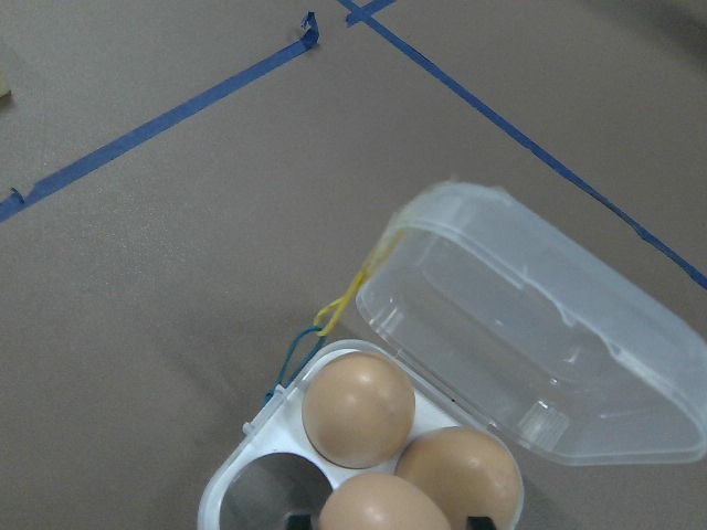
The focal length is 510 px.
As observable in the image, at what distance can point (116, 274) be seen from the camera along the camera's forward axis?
0.246 meters

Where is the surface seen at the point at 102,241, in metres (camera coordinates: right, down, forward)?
(-0.124, -0.013, 0.252)

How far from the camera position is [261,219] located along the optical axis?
0.280 m

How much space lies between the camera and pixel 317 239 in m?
0.282

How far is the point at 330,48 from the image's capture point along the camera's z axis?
1.177ft

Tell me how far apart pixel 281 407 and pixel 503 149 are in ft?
0.785

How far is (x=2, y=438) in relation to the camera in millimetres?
203

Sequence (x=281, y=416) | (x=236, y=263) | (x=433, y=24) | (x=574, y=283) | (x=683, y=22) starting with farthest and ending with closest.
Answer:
(x=683, y=22) > (x=433, y=24) > (x=236, y=263) > (x=281, y=416) > (x=574, y=283)

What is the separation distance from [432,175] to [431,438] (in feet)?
0.584

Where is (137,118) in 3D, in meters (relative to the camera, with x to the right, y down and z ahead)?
(-0.123, -0.085, 0.292)

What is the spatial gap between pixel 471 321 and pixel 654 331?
0.097 metres

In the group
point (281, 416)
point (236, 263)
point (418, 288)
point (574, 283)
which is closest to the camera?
point (574, 283)

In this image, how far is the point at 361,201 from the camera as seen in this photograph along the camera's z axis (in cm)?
30.2

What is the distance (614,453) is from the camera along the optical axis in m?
0.173

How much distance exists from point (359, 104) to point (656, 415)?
25.3 centimetres

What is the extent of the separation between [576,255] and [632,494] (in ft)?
0.593

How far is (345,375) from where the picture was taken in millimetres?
194

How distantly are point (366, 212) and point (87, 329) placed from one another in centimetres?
15.6

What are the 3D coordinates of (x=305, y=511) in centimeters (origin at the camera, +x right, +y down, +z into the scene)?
(-1.9, 9.7, 20.4)

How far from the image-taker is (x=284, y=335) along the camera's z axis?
0.252 metres

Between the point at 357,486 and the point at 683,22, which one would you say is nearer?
the point at 357,486

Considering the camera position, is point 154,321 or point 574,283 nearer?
point 574,283

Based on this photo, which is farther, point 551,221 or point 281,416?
point 551,221
